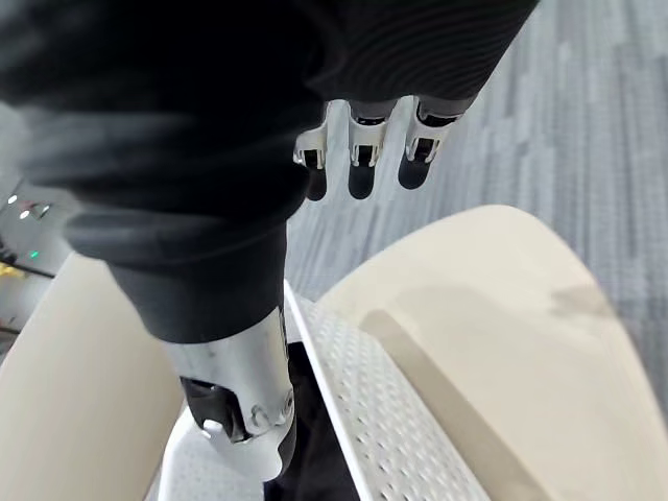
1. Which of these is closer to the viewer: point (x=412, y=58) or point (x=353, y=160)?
point (x=412, y=58)
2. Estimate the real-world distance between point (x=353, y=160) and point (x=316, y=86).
I get 11.8 cm.
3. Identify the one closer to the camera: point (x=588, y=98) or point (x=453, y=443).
Point (x=453, y=443) is closer.
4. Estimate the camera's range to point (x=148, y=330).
Its depth is about 6.2 cm.
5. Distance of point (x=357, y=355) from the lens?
Looks like 24.3 cm.
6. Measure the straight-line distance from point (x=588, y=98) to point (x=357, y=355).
I get 83.7 cm.
